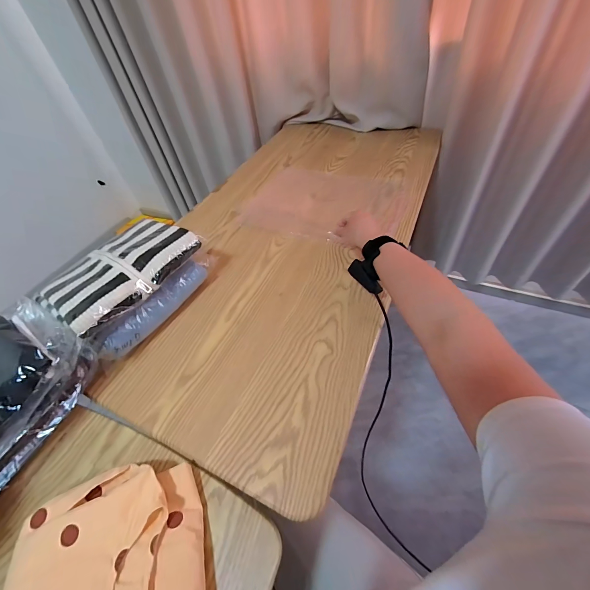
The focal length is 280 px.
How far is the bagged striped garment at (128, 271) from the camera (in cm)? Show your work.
Edge pixels: (56, 316), (186, 228)
True size: about 28.2 cm
Size in pixels = sqrt((186 - 56)^2 + (316 - 228)^2) = 157 px
Depth = focal length * true size / size in pixels = 280 * 28.2 / 157 = 50.3 cm
